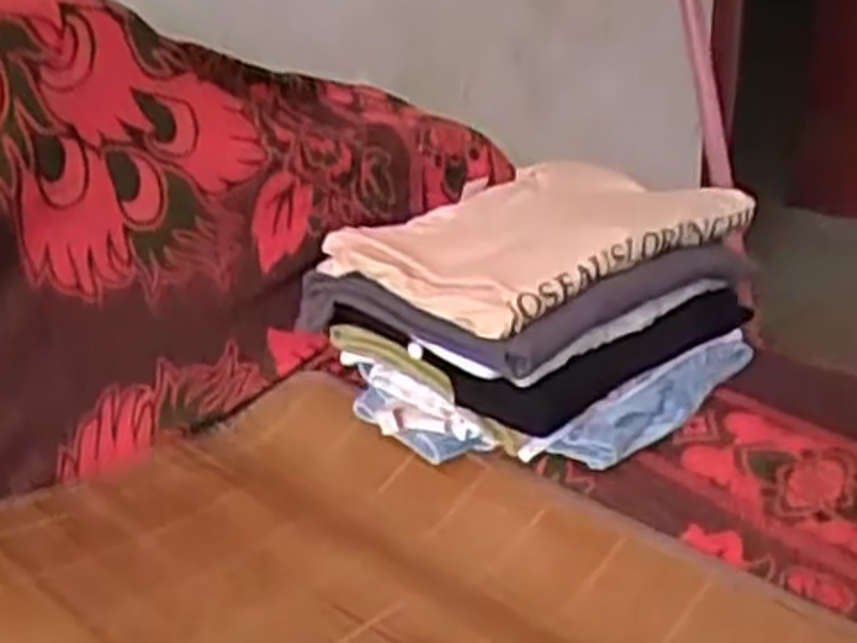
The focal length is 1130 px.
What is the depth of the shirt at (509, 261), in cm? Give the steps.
Edge pixels: (319, 269), (753, 201)
Real span ≈ 34.7 cm
Span in the image = √((753 - 319)² + (269 - 201)²) = 439 px
Distance from the camera = focal length · real span / span in the image = 1130 · 34.7 / 439 = 89.3 cm
